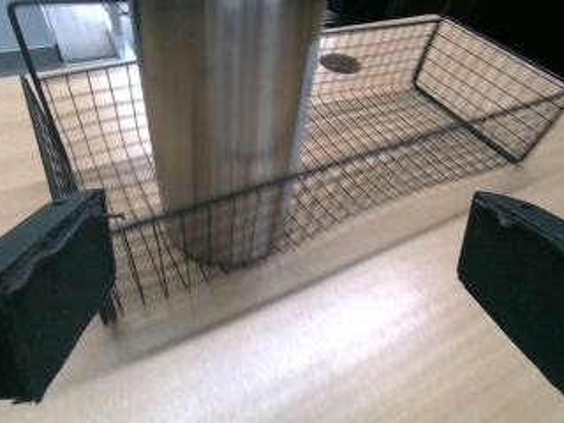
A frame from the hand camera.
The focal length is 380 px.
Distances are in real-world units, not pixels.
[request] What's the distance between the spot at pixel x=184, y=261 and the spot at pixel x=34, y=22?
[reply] Approx. 159.7 centimeters
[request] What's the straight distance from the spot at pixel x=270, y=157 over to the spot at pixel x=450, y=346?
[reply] Approx. 15.7 centimeters
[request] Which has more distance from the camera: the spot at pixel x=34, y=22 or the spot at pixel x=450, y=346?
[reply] The spot at pixel x=34, y=22
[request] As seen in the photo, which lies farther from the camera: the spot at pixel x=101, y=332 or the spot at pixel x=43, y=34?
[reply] The spot at pixel x=43, y=34
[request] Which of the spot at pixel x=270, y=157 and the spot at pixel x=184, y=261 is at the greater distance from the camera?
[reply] The spot at pixel x=184, y=261
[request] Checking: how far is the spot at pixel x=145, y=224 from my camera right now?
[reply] Approx. 16.1 centimeters
